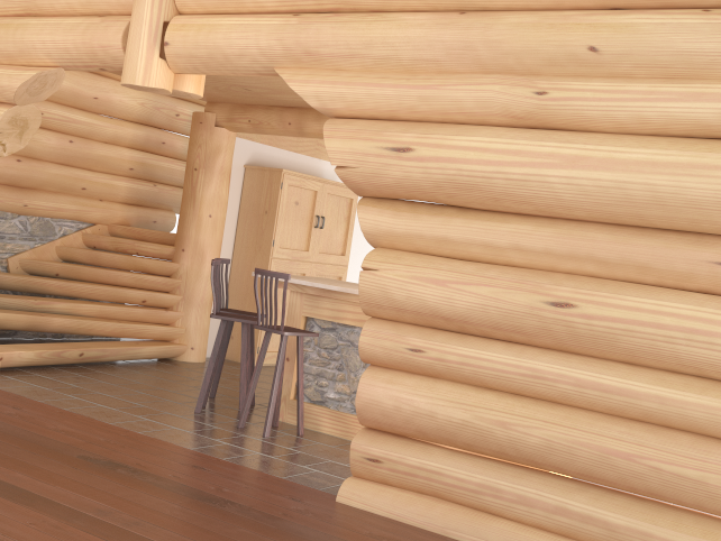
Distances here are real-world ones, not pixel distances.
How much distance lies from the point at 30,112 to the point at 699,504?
638cm

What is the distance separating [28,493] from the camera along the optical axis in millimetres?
5462

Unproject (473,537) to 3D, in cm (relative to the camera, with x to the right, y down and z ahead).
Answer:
(65, 154, 588)

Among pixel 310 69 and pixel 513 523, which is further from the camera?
pixel 310 69

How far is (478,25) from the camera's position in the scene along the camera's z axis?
20.1 ft

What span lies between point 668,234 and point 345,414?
3.61 metres

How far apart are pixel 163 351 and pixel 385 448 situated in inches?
210

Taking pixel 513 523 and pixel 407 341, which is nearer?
pixel 513 523

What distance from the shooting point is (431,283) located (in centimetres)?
616

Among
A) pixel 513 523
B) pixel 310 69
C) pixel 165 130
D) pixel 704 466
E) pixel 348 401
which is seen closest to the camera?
pixel 704 466

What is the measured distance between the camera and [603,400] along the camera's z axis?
563 cm

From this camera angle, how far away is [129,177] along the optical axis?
1231 centimetres

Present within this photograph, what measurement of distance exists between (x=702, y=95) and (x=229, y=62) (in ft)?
10.9

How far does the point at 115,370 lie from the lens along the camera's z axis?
396 inches

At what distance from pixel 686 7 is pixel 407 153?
1.80m

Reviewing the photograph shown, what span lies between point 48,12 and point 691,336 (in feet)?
19.3

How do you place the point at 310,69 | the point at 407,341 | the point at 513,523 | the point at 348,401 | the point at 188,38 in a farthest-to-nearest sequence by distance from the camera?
1. the point at 348,401
2. the point at 188,38
3. the point at 310,69
4. the point at 407,341
5. the point at 513,523

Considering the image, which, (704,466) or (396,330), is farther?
(396,330)

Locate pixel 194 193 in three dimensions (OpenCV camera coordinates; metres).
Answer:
(-1.93, -0.90, 11.48)

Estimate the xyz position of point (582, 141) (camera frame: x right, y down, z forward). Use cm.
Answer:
(126, -74, 577)

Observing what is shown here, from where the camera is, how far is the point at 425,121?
6450mm

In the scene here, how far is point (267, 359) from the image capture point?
1218cm

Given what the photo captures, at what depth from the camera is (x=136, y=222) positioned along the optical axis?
12.4 m
